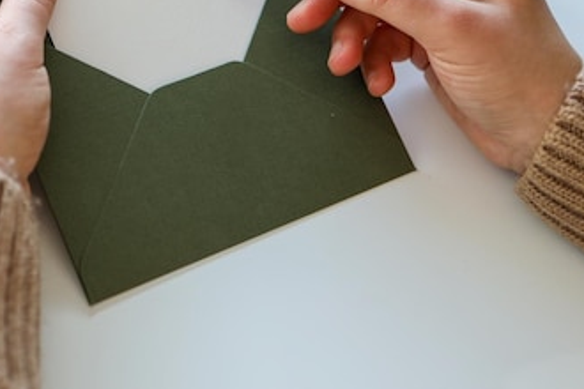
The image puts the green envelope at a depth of 63.7cm.
